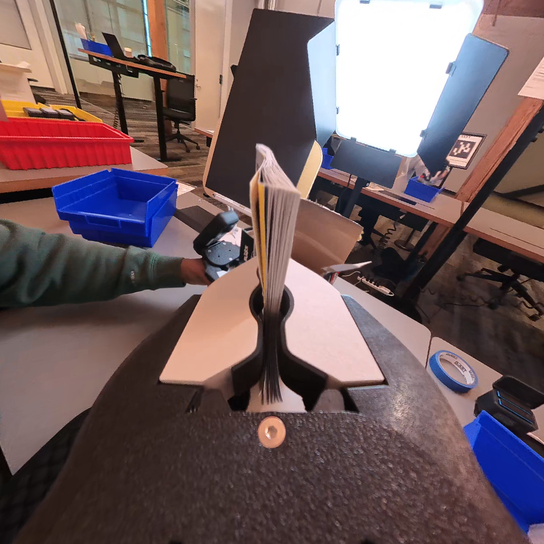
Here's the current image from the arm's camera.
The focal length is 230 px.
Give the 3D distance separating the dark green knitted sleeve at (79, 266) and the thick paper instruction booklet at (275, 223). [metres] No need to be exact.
0.47 metres.
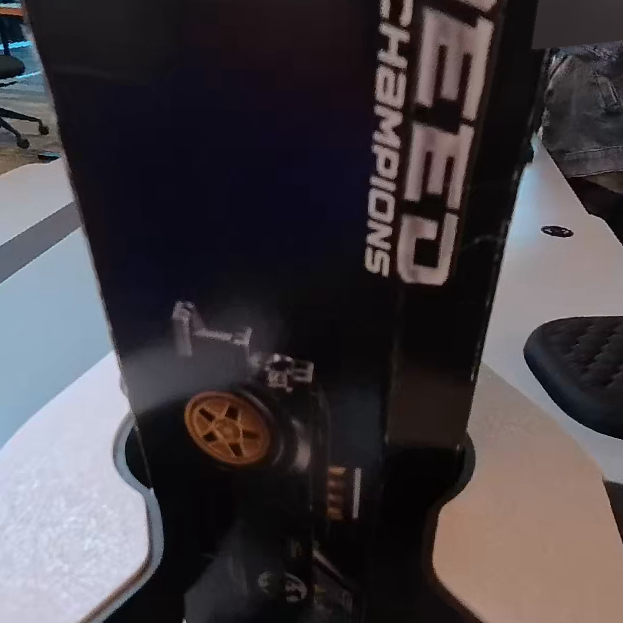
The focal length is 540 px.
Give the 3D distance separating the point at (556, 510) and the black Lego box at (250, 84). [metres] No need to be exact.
0.07 metres.
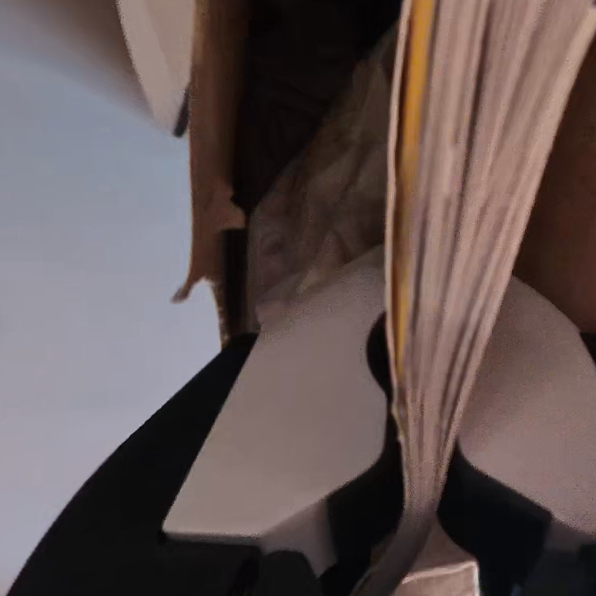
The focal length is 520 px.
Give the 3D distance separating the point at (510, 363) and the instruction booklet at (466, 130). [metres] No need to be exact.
0.04 metres.
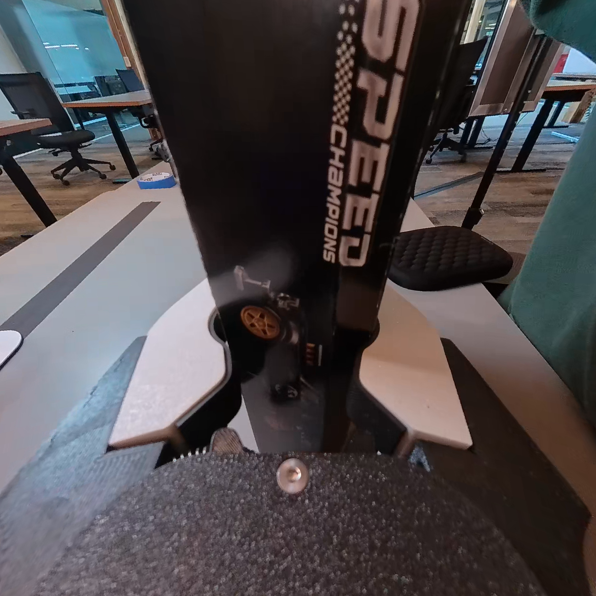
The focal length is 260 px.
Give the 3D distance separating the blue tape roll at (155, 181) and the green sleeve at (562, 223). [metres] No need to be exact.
0.80 metres.
